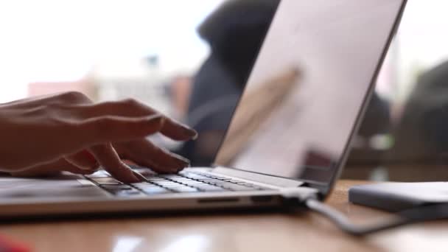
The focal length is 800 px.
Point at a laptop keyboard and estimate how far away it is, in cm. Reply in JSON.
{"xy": [172, 183], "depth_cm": 57.1}
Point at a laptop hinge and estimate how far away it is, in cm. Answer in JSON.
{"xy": [258, 177], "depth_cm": 62.1}
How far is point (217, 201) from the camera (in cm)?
50.8
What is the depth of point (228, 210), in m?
0.51
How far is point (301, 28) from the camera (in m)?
0.67
